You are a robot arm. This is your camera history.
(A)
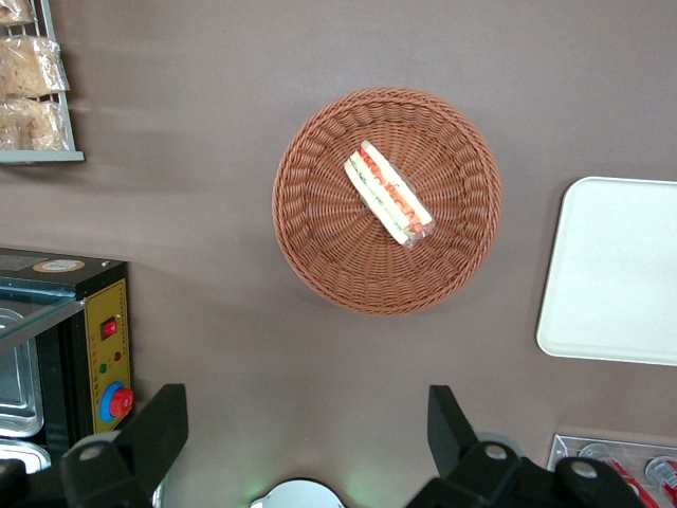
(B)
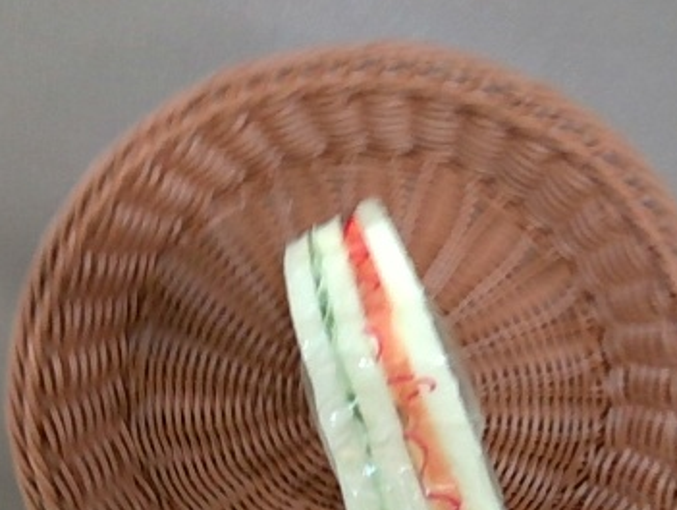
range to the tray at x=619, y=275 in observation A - 0.584 m
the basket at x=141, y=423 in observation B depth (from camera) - 0.345 m
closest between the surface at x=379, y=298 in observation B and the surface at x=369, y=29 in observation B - the surface at x=379, y=298 in observation B
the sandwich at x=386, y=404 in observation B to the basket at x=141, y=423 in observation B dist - 0.146 m
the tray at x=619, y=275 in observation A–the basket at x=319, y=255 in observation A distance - 0.431 m
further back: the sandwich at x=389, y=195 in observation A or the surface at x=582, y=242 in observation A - the surface at x=582, y=242 in observation A
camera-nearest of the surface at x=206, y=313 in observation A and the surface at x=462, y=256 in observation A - the surface at x=462, y=256 in observation A
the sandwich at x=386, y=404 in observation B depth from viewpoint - 0.252 m
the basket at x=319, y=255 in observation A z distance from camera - 0.585 m
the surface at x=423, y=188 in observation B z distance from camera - 0.330 m
